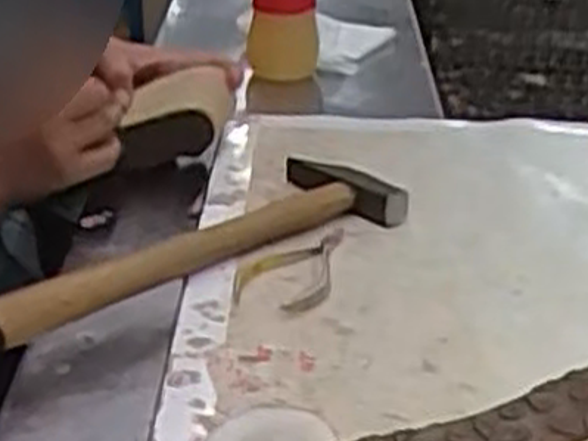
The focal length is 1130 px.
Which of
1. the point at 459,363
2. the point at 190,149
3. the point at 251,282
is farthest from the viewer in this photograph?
the point at 190,149

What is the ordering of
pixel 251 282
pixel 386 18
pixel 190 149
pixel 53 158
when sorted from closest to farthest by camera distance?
pixel 251 282 < pixel 53 158 < pixel 190 149 < pixel 386 18

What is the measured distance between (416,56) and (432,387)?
1.934ft

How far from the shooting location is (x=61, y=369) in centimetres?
59.4

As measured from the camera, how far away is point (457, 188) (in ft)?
2.563

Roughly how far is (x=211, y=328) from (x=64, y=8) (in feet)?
1.572

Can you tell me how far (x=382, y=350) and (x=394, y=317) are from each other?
0.116 ft

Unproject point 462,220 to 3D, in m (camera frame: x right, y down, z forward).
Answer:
(0.106, 0.000, 0.727)

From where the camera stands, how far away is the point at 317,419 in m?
0.517

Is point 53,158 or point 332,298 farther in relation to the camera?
point 53,158

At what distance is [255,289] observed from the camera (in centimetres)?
63.6

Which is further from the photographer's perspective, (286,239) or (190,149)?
(190,149)

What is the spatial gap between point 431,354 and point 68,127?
29.2 centimetres

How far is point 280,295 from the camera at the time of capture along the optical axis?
631 mm

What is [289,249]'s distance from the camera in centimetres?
67.4

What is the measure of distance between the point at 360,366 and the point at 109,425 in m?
0.129

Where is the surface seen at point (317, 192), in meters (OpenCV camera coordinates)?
(0.015, -0.018, 0.726)

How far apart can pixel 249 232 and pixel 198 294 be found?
0.063 meters

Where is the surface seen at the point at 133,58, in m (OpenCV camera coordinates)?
(-0.118, -0.119, 0.834)

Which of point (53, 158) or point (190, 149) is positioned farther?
point (190, 149)

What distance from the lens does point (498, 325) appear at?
24.22 inches

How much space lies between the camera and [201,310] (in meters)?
0.614

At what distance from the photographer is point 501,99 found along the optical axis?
3.348 feet
